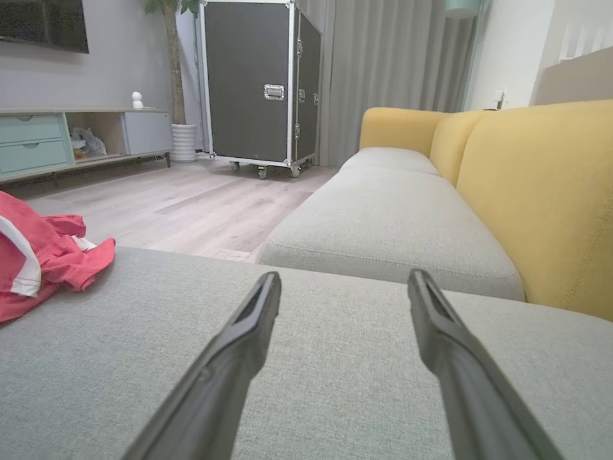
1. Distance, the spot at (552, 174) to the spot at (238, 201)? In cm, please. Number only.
183.2
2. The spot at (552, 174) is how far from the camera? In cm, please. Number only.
59.8
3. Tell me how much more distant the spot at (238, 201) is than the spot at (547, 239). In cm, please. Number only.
160.1
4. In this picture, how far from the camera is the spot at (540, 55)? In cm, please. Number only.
143.9
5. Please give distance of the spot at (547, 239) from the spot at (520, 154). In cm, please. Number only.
32.3
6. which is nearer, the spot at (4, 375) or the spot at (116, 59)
spot at (4, 375)
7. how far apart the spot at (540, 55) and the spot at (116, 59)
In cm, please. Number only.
307.8
